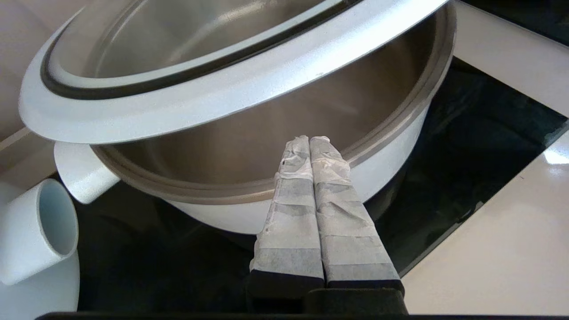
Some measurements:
Locate the pot with one point. Answer: [249, 191]
dist the spot at pixel [405, 176] to the spot at pixel [50, 212]? Answer: That's roughly 32.1 centimeters.
Give a pixel on a stubby white tube handle, and its distance along the optical axis in centimetres. Answer: [78, 171], 24.2 centimeters
